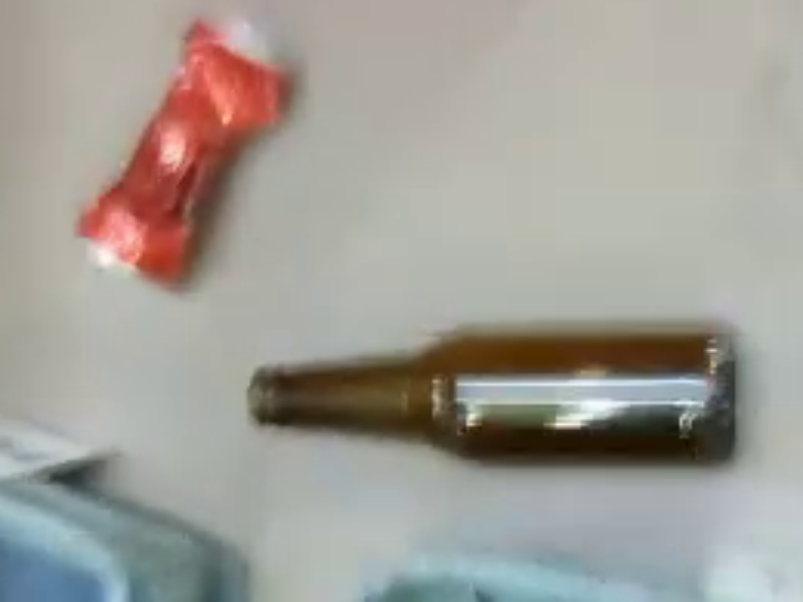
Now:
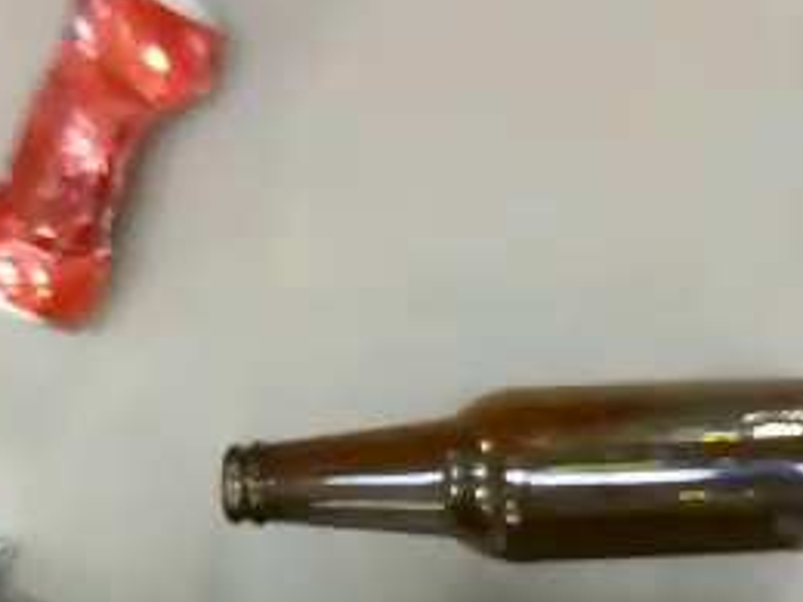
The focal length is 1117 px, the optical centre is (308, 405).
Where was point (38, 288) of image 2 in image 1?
[138, 249]
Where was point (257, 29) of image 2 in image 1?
[322, 70]
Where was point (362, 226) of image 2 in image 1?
[386, 214]
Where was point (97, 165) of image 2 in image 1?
[183, 166]
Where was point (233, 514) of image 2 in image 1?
[258, 418]
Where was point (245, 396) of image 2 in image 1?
[289, 340]
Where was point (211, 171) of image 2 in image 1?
[280, 174]
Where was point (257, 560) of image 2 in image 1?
[287, 465]
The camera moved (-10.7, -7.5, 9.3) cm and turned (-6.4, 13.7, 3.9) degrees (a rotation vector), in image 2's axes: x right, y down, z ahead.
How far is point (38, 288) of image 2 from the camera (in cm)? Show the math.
In image 1: (138, 249)
Lens distortion: small
Corrected for the turn = (138, 249) rotated by (6.4, -13.7, -3.9) degrees = (-175, 126)
Parallax in x = -175 - 38 = -213 px
Pixels from centre = -175 - 308 = -483 px
Depth = (focal length * move right - pixels from centre * move ahead) / parallax = (1117 * (-10.7) - (-483) * 9.3) / (-213) = (-11951.9 - (-4491.9)) / (-213) = -7460 / (-213) = 35.0 cm
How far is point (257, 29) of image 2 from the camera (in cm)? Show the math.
In image 1: (322, 70)
Lens distortion: too large to triangulate
Depth by eye: about 38.5 cm
